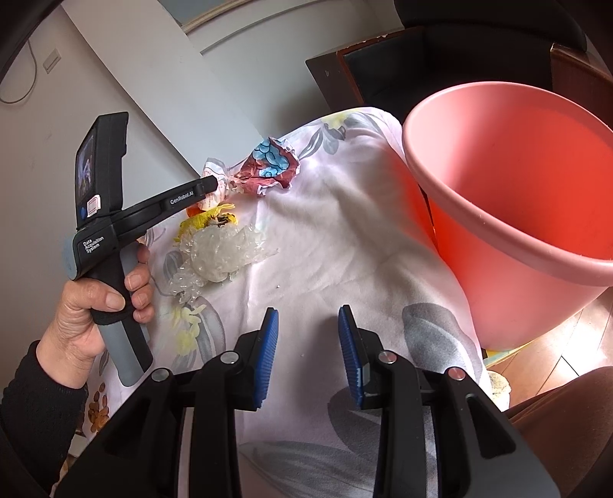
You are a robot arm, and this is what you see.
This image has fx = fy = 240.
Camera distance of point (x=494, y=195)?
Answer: Roughly 22.9 cm.
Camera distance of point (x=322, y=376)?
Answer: Roughly 11.6 cm.
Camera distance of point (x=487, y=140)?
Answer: Roughly 18.1 cm.
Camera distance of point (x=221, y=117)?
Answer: Roughly 69.9 cm.
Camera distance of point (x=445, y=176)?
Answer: Roughly 20.1 cm.
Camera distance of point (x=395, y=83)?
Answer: Roughly 59.9 cm.
